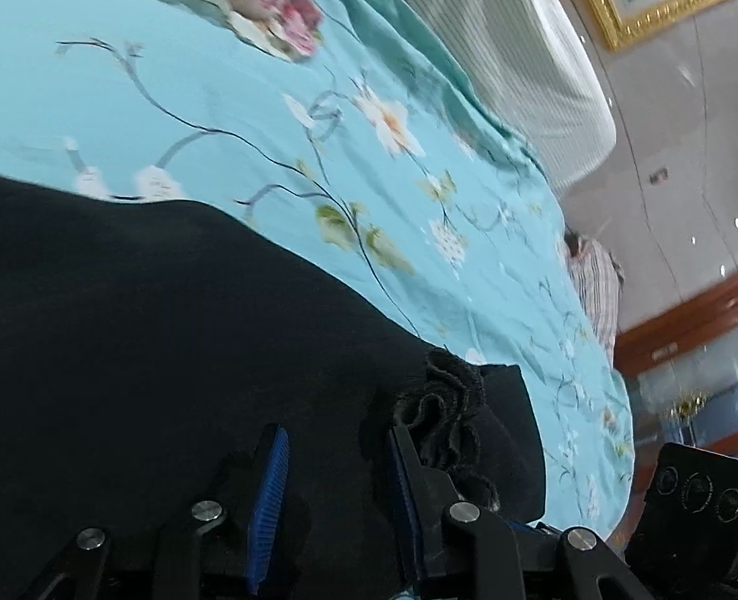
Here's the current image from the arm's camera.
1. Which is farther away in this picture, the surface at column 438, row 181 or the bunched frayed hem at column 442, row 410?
the surface at column 438, row 181
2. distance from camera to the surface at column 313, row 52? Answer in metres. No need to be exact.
about 0.34 metres
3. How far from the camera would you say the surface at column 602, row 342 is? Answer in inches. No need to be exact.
about 60 inches
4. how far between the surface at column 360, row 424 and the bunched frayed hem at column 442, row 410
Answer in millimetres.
about 36 millimetres
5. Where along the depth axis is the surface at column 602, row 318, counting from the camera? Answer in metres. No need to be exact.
about 1.50 metres
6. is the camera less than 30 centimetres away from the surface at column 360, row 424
yes
